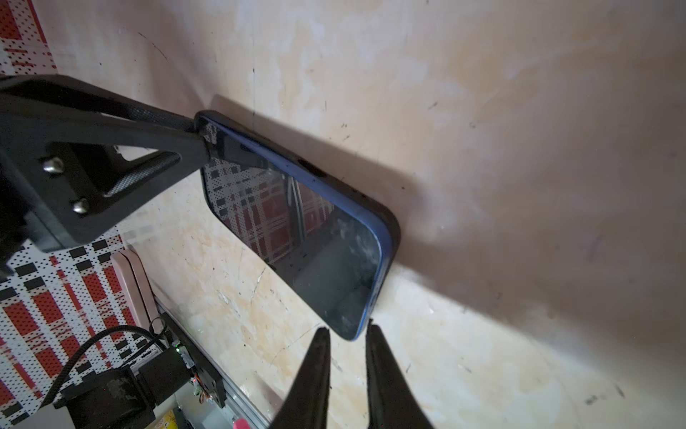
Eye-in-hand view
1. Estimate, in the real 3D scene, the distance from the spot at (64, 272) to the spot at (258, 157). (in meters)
Around 0.676 meters.
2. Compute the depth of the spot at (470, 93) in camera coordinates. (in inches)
Around 2.9 inches.
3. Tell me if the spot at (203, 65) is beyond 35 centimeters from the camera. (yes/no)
No.
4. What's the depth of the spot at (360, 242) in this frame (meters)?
Around 0.100 meters.
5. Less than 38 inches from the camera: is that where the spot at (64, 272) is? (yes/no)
Yes.
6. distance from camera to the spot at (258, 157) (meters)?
Around 0.124 meters.
